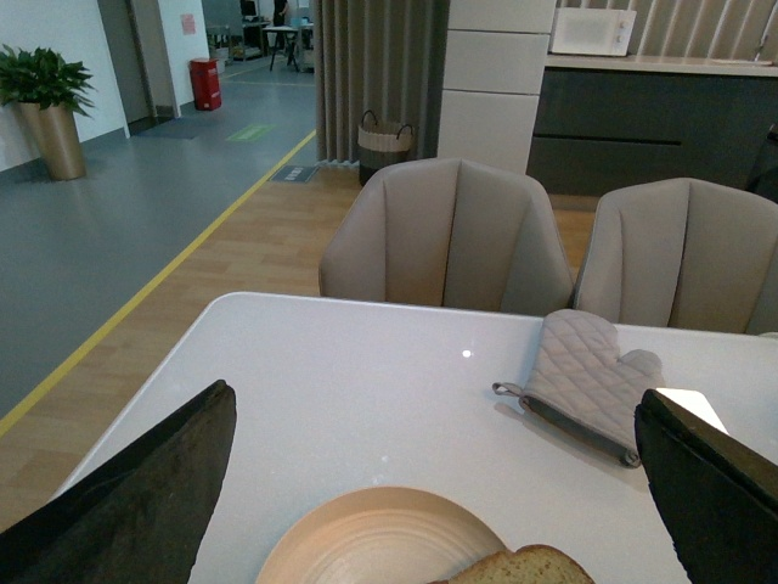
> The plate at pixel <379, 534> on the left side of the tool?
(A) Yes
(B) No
A
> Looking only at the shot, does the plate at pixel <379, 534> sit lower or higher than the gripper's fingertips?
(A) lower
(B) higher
A
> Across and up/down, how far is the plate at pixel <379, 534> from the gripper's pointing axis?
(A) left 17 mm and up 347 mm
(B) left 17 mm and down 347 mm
B
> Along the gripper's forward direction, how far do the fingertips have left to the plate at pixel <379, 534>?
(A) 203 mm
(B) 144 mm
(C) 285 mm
A
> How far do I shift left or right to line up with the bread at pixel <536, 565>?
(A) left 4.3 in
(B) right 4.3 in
B
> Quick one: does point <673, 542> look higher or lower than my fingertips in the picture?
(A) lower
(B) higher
A
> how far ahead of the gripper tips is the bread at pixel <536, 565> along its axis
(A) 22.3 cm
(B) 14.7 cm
B
